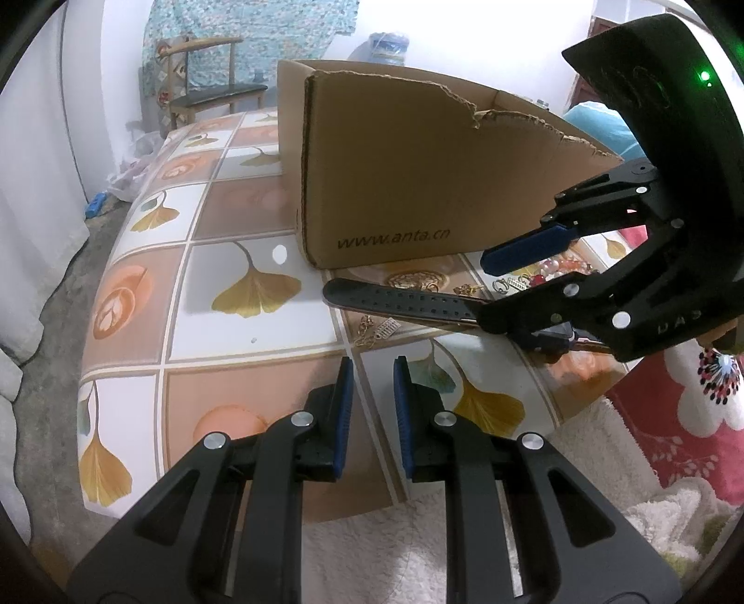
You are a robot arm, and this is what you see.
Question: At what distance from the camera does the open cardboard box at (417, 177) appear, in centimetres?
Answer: 14.0 centimetres

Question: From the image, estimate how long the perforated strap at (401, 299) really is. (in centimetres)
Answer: 9.1 centimetres

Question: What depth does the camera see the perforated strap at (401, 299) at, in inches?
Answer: 6.4 inches

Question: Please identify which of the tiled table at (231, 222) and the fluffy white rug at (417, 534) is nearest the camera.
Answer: The fluffy white rug

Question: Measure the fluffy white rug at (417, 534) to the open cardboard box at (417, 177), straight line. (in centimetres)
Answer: 16.9 centimetres

